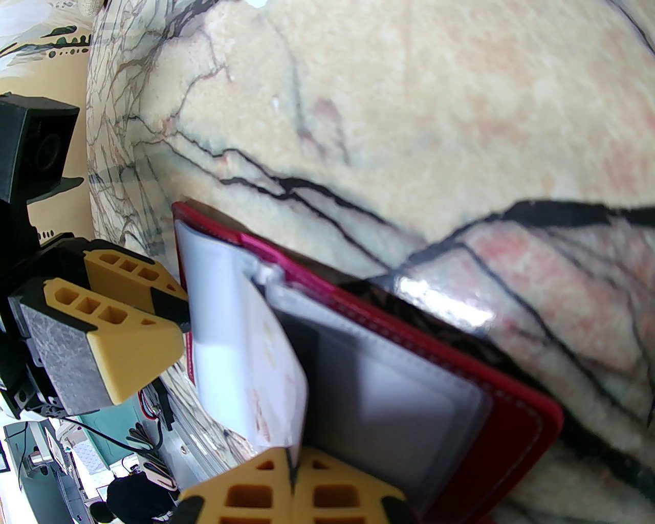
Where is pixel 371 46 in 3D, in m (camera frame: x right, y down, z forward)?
(0.015, -0.044, 0.057)

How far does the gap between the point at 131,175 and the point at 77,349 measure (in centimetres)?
15.3

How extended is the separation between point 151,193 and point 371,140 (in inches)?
6.12

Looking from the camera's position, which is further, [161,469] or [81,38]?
[161,469]

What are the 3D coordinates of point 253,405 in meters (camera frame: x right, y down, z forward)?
(-0.016, 0.054, 0.123)

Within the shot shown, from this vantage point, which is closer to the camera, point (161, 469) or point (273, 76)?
point (273, 76)

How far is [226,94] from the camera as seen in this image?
10.1 centimetres

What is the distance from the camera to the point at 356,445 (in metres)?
0.08

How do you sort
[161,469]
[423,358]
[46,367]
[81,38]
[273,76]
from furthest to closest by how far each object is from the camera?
1. [161,469]
2. [81,38]
3. [46,367]
4. [273,76]
5. [423,358]

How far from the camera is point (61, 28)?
1.216 feet

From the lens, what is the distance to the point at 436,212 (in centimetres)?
5.8

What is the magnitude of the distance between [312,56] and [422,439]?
0.295 feet

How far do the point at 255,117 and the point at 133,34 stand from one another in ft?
0.59

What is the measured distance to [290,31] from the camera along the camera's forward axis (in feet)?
0.24

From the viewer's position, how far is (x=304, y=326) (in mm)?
83

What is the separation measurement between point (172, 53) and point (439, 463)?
0.595 feet

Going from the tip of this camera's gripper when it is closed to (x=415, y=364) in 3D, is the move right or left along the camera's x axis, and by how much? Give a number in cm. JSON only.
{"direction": "right", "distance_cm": 2.1}

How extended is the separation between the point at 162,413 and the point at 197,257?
253 mm

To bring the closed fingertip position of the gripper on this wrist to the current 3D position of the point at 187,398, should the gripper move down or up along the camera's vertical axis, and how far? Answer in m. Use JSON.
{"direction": "down", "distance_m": 0.051}

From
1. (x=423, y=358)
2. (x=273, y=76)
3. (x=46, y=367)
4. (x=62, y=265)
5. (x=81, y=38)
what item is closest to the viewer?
(x=423, y=358)

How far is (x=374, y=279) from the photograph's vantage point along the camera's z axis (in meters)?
0.07

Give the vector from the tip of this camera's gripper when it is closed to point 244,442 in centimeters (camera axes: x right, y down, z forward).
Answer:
(-3.0, 4.5, 7.4)

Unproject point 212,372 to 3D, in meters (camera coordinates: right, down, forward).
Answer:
(-0.036, 0.047, 0.143)

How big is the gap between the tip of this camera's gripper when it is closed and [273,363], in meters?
0.02

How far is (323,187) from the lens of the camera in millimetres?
78

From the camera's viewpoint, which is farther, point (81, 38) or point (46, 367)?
point (81, 38)

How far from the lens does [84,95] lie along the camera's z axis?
452 millimetres
